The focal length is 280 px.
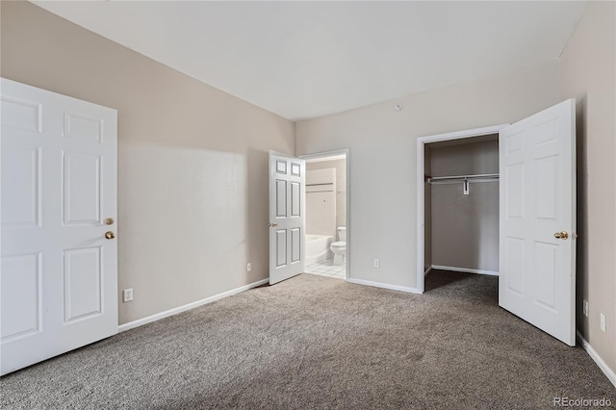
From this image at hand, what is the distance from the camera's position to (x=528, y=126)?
2.65m

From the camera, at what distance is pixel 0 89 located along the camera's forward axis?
1.85 m

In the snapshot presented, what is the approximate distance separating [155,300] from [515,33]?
413 centimetres

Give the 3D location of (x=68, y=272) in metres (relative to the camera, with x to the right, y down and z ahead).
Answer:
(-1.86, 0.53, 2.18)

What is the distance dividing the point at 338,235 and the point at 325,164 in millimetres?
1725

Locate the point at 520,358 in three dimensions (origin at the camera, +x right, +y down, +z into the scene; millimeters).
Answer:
(1563, 1130, 2062)

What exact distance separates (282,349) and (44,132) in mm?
2418

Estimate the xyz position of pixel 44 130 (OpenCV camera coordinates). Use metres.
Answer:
(-1.93, -0.55, 2.05)

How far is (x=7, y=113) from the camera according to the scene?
1.89 metres

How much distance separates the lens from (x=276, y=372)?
192 cm

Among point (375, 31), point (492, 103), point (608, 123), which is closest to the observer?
point (608, 123)

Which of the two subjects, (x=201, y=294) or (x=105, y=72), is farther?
(x=201, y=294)

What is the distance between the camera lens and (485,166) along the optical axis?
468 centimetres

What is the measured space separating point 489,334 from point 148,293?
10.4ft

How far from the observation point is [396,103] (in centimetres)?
378

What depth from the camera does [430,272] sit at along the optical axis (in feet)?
15.7

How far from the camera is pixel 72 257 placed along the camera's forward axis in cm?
220

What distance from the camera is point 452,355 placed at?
6.94 feet

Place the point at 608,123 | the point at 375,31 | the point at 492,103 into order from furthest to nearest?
1. the point at 492,103
2. the point at 375,31
3. the point at 608,123

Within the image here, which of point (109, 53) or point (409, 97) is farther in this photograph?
point (409, 97)

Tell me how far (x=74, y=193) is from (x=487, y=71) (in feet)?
13.6

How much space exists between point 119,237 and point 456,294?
3.83 metres

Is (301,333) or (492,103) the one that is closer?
(301,333)
